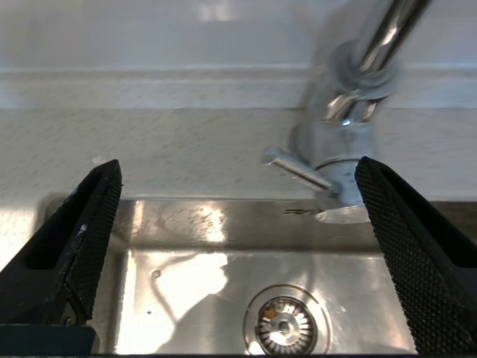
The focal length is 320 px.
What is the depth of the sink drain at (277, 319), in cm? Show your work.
Physical size ≈ 12.1 cm
Endpoints: (244, 319), (327, 319)
Apparent size = 327 - 244 = 83 px
Distance = focal length * physical size / apparent size = 320 * 12.1 / 83 = 46.7 cm
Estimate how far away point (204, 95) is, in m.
0.332
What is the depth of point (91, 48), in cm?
27.7
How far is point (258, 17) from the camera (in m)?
0.241
